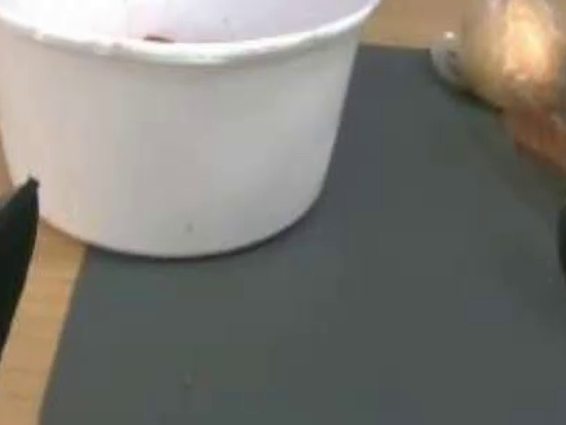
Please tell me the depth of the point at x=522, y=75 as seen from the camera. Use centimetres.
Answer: About 50.9 cm
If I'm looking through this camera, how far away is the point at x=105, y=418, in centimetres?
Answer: About 27.1 cm
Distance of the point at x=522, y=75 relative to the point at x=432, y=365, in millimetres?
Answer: About 256 mm
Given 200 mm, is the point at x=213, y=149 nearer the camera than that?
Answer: No
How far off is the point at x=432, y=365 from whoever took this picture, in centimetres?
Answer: About 31.4 cm
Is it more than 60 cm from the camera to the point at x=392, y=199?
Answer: No
